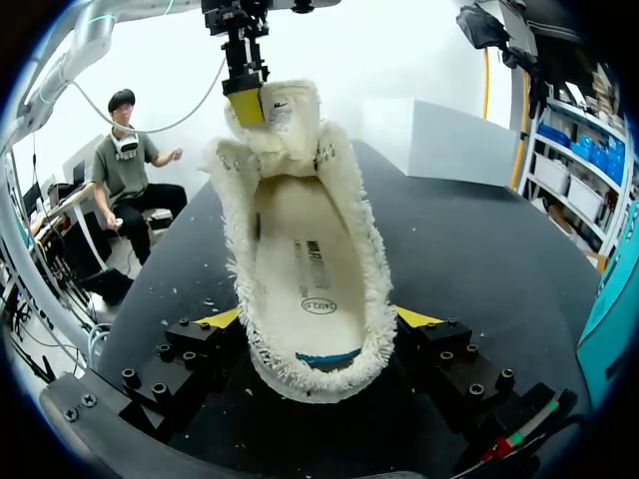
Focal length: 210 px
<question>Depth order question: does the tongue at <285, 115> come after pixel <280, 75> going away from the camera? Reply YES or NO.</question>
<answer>NO</answer>
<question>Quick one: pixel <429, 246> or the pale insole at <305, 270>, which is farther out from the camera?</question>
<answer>That would be pixel <429, 246>.</answer>
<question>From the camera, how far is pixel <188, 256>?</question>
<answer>It's roughly 0.174 metres from the lens.</answer>
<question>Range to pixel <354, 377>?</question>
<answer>About 0.066 metres.</answer>
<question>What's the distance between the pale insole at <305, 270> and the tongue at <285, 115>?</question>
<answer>Estimated: 0.112 metres.</answer>
